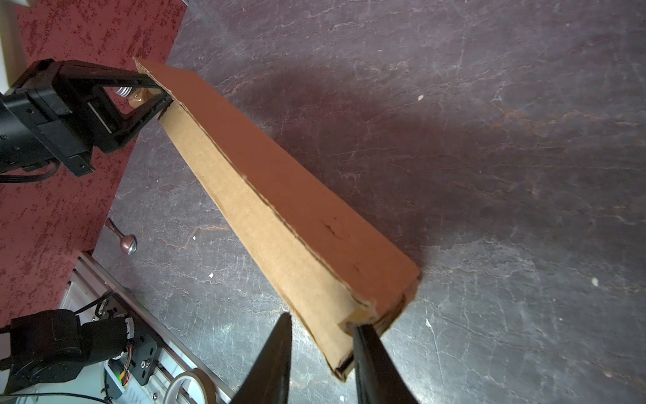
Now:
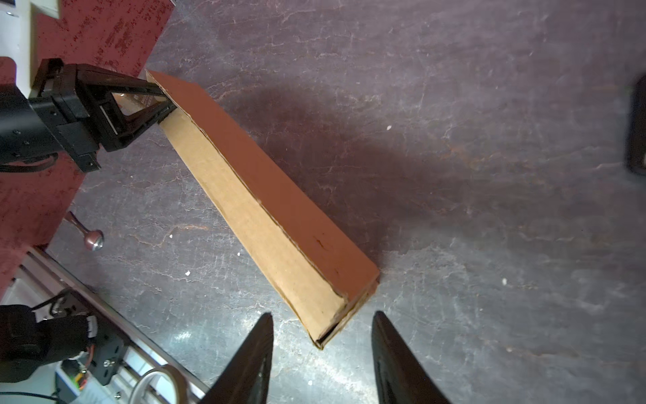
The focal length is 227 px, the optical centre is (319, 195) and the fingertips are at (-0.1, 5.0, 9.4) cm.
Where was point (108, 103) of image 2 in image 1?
[97, 99]
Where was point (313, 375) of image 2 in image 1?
[345, 390]
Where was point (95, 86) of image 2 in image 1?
[79, 81]
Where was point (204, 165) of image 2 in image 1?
[201, 157]
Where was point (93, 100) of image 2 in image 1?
[78, 96]
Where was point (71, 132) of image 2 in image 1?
[54, 131]
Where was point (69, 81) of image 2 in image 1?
[48, 76]
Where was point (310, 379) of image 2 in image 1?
[341, 394]
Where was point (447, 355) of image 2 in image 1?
[514, 377]
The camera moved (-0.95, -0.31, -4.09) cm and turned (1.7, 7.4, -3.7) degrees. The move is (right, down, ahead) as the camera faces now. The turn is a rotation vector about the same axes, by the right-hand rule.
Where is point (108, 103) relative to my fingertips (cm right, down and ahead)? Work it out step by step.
Same point in image 1: (97, 99)
Lens distortion: small
Corrected for the turn = (97, 99) rotated by (-1.7, -7.4, 3.7) degrees = (43, 76)
Disparity in x = 43 - 108 = -65 px
Pixels from centre = 43 - 319 = -276 px
Depth = (focal length * move right - pixels from centre * move ahead) / disparity = (227 * (-0.95) - (-276) * (-4.09)) / (-65) = (-215.65 - 1128.84) / (-65) = -1344.49 / (-65) = 20.7 cm
Right of the camera: about -19.2 cm
Down from the camera: about -7.9 cm
From the fingertips = (right, down, depth) - fingertips = (-19.2, -7.9, 20.7) - (-0.1, 5.0, 9.4) = (-19.1, -12.9, 11.3) cm
Would the fingertips close on that exact spot? no
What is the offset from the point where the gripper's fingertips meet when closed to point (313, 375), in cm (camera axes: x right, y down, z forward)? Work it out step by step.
Same point in image 1: (345, 390)
Lens distortion: small
Corrected for the turn = (345, 390) rotated by (-1.7, -7.4, 3.7) degrees = (303, 402)
Disparity in y = 402 - 375 = 27 px
Pixels from centre = 402 - 195 = 207 px
Depth = (focal length * move down - pixels from centre * move ahead) / disparity = (227 * (-0.31) - 207 * (-4.09)) / 27 = (-70.37 - (-846.63)) / 27 = 776.26 / 27 = 28.8 cm
Right of the camera: about -0.8 cm
Down from the camera: about 21.4 cm
From the fingertips = (right, down, depth) - fingertips = (-0.8, 21.4, 28.8) - (-0.1, 5.0, 9.4) = (-0.7, 16.4, 19.4) cm
Would the fingertips close on that exact spot? no
